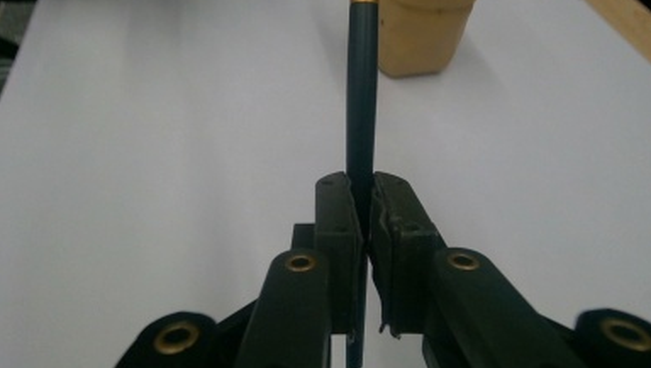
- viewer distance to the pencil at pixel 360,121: 3.3 in.
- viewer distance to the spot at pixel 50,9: 11.4 in.
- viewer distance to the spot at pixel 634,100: 11.2 in.
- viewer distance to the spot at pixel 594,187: 9.2 in.
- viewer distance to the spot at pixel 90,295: 6.9 in.
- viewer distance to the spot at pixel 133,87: 9.9 in.
